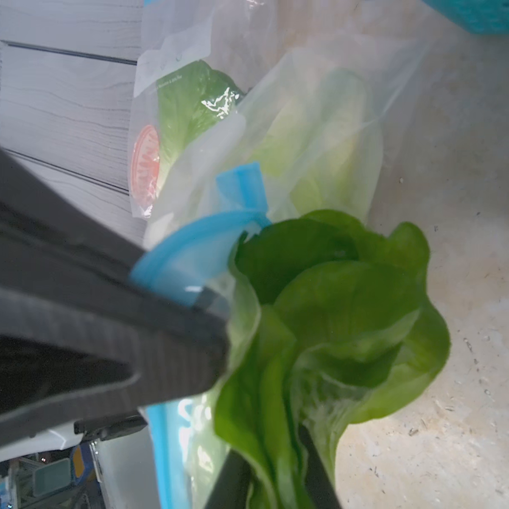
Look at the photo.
**how much up/down does the arm need to go, in the end effector's frame, to face the basket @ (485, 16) straight on
Roughly is fine. Reply in plain English.**
The up/down move of the end effector in its own frame that lines it up with the basket is 14 centimetres up.

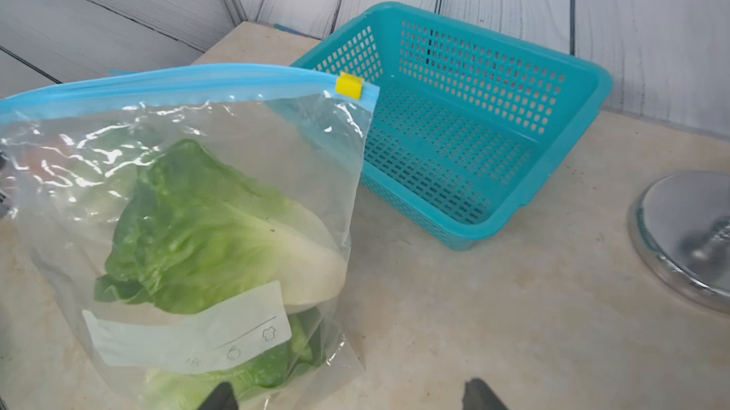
**how much up/down does the arm need to go, in the end effector's frame, to face the blue zip strip straight on
Roughly is fine. Reply in plain English.**
The up/down move of the end effector in its own frame that lines it up with the blue zip strip is 5 centimetres up.

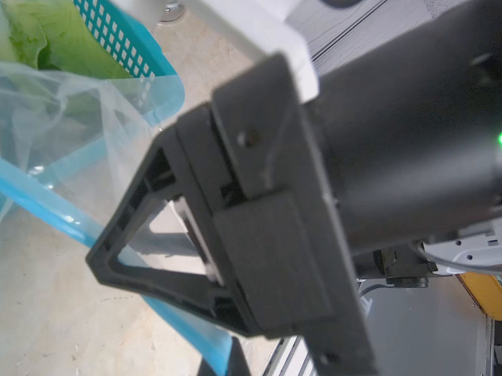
**how much up/down does the arm need to go, in the end effector's frame, to face the teal basket @ (127, 39) straight on
Roughly is fine. Reply in plain English.**
The up/down move of the end effector in its own frame that lines it up with the teal basket @ (127, 39) is 13 centimetres up.

